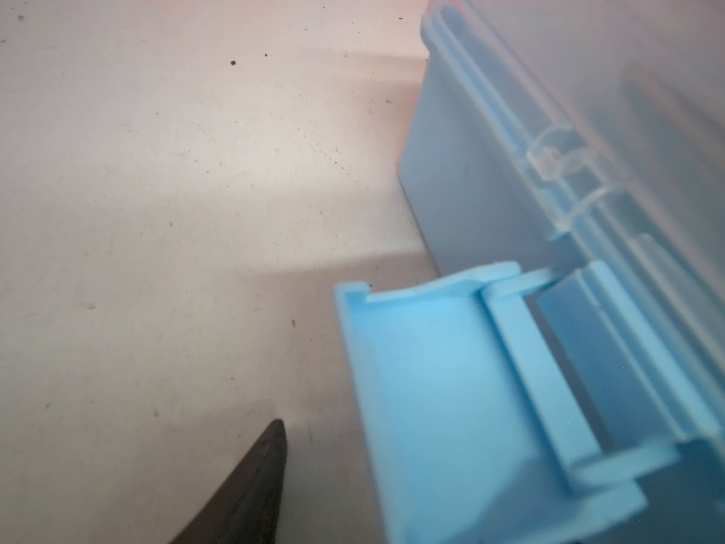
- distance from camera to point (325, 160): 7 in
- distance between point (87, 41) and point (172, 437): 9 in
- est. distance point (232, 26) to point (180, 494): 10 in
- point (609, 156) to point (89, 310) dist: 6 in
